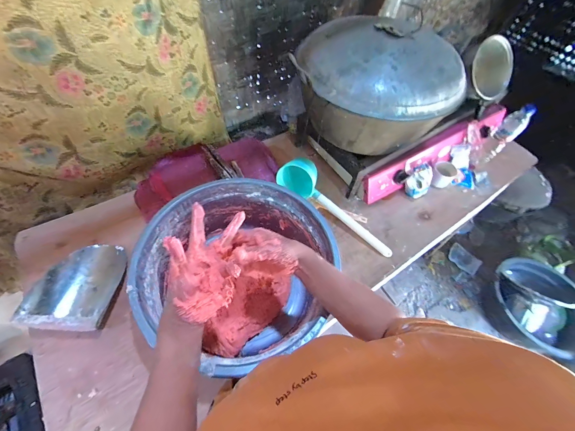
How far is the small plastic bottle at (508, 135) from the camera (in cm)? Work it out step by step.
Opposite edges: (473, 165), (533, 105)
True span ≈ 28.3 cm
Apparent span = √((533 - 473)² + (165 - 105)²) = 85 px
Focal length ≈ 250 px
Distance from the camera = focal length · true span / apparent span = 250 · 28.3 / 85 = 83.2 cm
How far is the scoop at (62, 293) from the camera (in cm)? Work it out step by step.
Opposite edges: (12, 322), (123, 248)
True span ≈ 31.0 cm
Apparent span = √((123 - 12)² + (322 - 248)²) = 133 px
Distance from the camera = focal length · true span / apparent span = 250 · 31.0 / 133 = 58.3 cm
